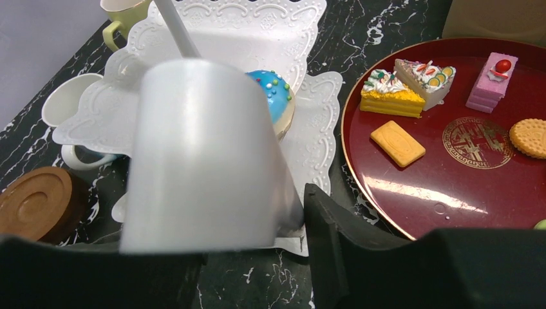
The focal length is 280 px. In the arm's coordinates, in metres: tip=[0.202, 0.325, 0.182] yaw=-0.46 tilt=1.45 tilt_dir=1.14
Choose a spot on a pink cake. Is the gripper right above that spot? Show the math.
Pink cake: pixel (488, 93)
Where the gripper would land: (298, 260)
Offset right in the image: about 0.226 m
Offset up in the image: about 0.159 m
Image right, in the arm's axes = (cos(yaw), sin(yaw)) = (cos(-0.46), sin(-0.46)) = (0.896, -0.444)
Image up, in the arm's axes = (-sin(yaw), cos(yaw)) = (0.444, 0.896)
Move = offset right * image right + offset up * image up = 0.226 * (0.896, -0.444) + 0.159 * (0.444, 0.896) = (0.273, 0.042) m
Target = tip + move = (0.202, 0.325) + (0.273, 0.042) = (0.475, 0.367) m
Length of the move = sqrt(0.273^2 + 0.042^2) = 0.276 m
Lined up (within 0.02 m)? 0.276 >= 0.02, so no
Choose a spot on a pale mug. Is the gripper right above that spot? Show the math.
Pale mug: pixel (59, 109)
Where the gripper would land: (298, 260)
Offset right in the image: about -0.289 m
Offset up in the image: about 0.184 m
Image right, in the arm's axes = (cos(yaw), sin(yaw)) = (cos(-0.46), sin(-0.46)) = (0.896, -0.444)
Image up, in the arm's axes = (-sin(yaw), cos(yaw)) = (0.444, 0.896)
Move = offset right * image right + offset up * image up = -0.289 * (0.896, -0.444) + 0.184 * (0.444, 0.896) = (-0.177, 0.293) m
Target = tip + move = (0.202, 0.325) + (-0.177, 0.293) = (0.025, 0.618) m
Length of the move = sqrt((-0.177)^2 + 0.293^2) = 0.342 m
Lined up (within 0.02 m)? 0.342 >= 0.02, so no
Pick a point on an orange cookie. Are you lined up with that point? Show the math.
Orange cookie: pixel (528, 131)
Where the gripper would land: (298, 260)
Offset right in the image: about 0.256 m
Offset up in the image: about 0.114 m
Image right, in the arm's axes = (cos(yaw), sin(yaw)) = (cos(-0.46), sin(-0.46)) = (0.896, -0.444)
Image up, in the arm's axes = (-sin(yaw), cos(yaw)) = (0.444, 0.896)
Move = offset right * image right + offset up * image up = 0.256 * (0.896, -0.444) + 0.114 * (0.444, 0.896) = (0.280, -0.012) m
Target = tip + move = (0.202, 0.325) + (0.280, -0.012) = (0.482, 0.313) m
Length of the move = sqrt(0.280^2 + (-0.012)^2) = 0.280 m
Lined up (within 0.02 m)? 0.280 >= 0.02, so no
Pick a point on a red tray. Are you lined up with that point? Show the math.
Red tray: pixel (465, 189)
Where the gripper would land: (298, 260)
Offset right in the image: about 0.178 m
Offset up in the image: about 0.060 m
Image right, in the arm's axes = (cos(yaw), sin(yaw)) = (cos(-0.46), sin(-0.46)) = (0.896, -0.444)
Image up, in the arm's axes = (-sin(yaw), cos(yaw)) = (0.444, 0.896)
Move = offset right * image right + offset up * image up = 0.178 * (0.896, -0.444) + 0.060 * (0.444, 0.896) = (0.186, -0.025) m
Target = tip + move = (0.202, 0.325) + (0.186, -0.025) = (0.388, 0.300) m
Length of the move = sqrt(0.186^2 + (-0.025)^2) = 0.188 m
Lined up (within 0.02 m)? 0.188 >= 0.02, so no
